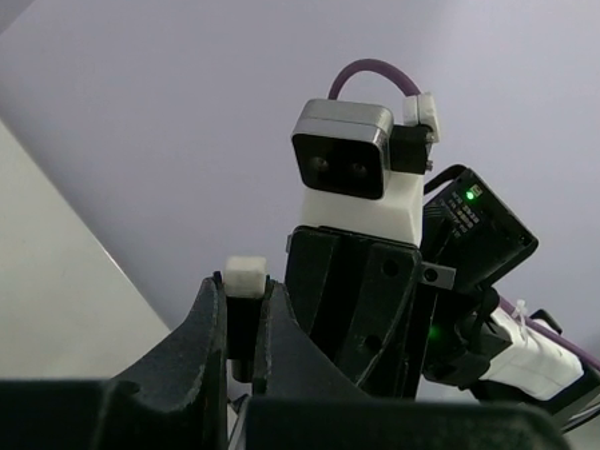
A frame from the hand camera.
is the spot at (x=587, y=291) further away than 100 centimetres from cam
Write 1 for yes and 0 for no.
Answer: 0
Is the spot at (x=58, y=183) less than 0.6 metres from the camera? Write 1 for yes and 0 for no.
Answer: 0
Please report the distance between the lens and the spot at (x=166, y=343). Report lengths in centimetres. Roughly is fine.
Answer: 10 centimetres.
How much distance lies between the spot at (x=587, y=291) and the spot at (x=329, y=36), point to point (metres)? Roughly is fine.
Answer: 0.55 metres.
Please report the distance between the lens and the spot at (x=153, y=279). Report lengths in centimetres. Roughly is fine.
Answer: 87 centimetres.
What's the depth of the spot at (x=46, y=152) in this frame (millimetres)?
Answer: 842 millimetres.
